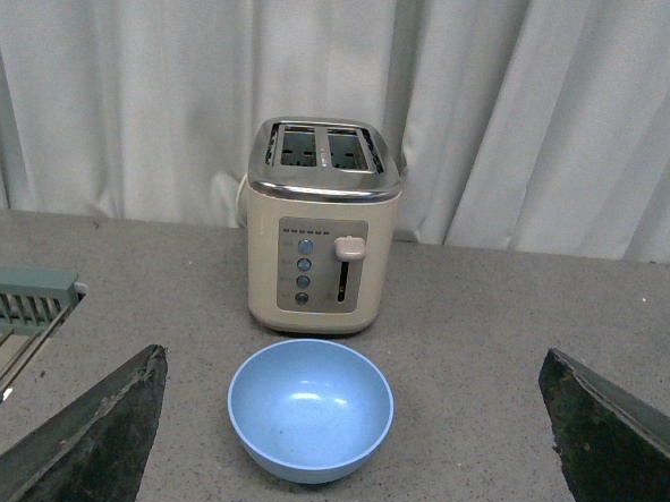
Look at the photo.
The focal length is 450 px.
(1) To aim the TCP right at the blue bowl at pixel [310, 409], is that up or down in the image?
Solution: down
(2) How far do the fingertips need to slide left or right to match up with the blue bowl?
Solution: left: 0.7 centimeters
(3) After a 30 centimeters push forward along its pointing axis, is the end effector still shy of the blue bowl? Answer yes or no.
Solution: no
